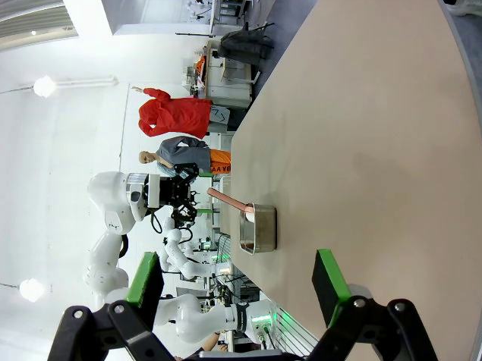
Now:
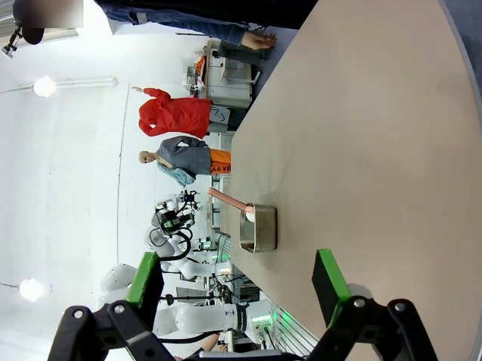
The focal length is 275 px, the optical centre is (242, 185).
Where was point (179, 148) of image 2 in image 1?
[179, 148]
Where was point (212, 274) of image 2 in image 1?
[212, 275]
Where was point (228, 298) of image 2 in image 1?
[228, 298]
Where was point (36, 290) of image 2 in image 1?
[36, 290]
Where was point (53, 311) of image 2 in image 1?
[53, 311]
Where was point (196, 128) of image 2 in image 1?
[196, 128]
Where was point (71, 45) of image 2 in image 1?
[71, 45]
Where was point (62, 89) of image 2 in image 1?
[62, 89]
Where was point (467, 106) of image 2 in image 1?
[466, 107]
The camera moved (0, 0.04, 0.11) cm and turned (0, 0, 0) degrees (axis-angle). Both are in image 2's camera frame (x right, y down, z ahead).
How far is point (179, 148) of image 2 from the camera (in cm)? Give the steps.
Same point in image 1: (179, 148)
Lens distortion: small
Without the rotation = (179, 148) rotated by (0, 0, 0) degrees = (179, 148)
Disparity in x = 179 - 179 = 0 px, too small to triangulate
Depth: about 332.8 cm
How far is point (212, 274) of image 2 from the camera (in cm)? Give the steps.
Same point in image 1: (212, 275)
Lens distortion: small
Without the rotation = (212, 275) rotated by (0, 0, 0) degrees = (212, 275)
Disparity in y = 275 - 274 = 1 px, too small to triangulate
Depth: about 216.1 cm
